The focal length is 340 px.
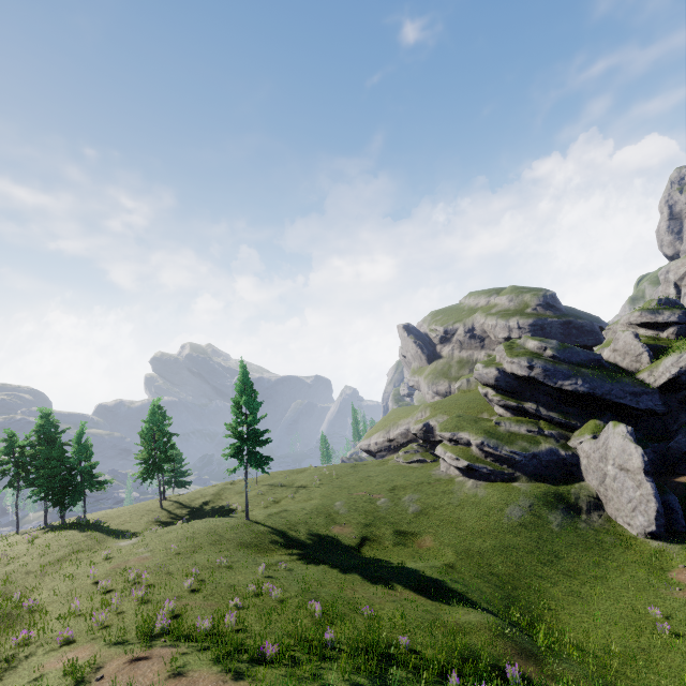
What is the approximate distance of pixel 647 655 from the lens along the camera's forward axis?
17734mm

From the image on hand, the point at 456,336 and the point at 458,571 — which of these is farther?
the point at 456,336

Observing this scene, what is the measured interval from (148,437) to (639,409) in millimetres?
54348

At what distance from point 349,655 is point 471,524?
22.1 m

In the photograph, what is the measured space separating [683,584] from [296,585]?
24927 millimetres

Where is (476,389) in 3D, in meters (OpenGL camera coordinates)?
(22.54, -7.88, -57.94)

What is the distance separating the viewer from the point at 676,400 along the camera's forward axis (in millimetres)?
34094

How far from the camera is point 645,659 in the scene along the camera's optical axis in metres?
17.5

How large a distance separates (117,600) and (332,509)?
2082cm

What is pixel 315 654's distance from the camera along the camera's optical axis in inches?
527

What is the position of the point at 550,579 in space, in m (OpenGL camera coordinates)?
(14.98, -17.07, -24.77)

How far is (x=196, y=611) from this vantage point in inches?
697

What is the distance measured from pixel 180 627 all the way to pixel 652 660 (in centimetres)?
2352

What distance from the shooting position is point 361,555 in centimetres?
2752

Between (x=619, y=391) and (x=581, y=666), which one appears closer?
(x=581, y=666)

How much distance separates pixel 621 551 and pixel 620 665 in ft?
39.1

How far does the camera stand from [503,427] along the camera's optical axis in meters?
40.7

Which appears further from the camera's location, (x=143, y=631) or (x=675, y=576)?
(x=675, y=576)

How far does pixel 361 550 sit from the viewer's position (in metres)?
28.6

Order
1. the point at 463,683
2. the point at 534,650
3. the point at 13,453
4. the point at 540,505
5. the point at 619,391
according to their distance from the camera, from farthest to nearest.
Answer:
the point at 13,453 > the point at 619,391 > the point at 540,505 > the point at 534,650 > the point at 463,683

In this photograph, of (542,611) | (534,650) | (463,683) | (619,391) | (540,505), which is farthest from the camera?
(619,391)

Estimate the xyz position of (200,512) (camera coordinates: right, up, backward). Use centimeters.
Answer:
(-1667, -1994, -4025)

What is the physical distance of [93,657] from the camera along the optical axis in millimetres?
13195
